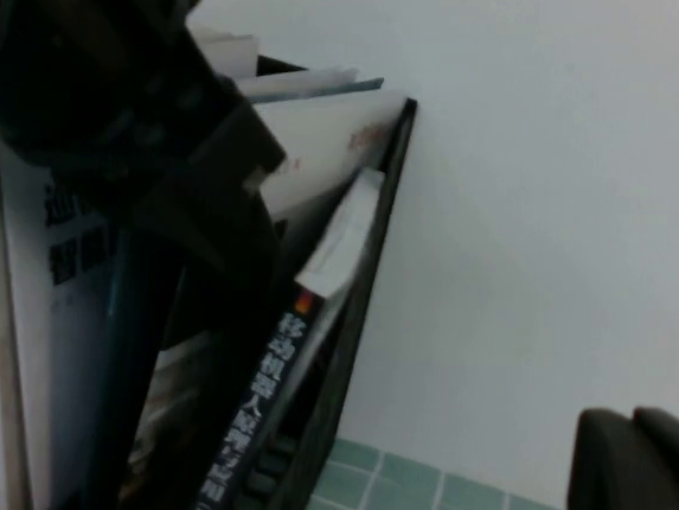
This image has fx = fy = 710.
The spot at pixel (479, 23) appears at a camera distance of 0.388 m.
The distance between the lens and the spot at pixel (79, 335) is 0.272 m.
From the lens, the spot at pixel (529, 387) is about 0.450 m away.
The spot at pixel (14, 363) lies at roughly 0.246 m from the camera.
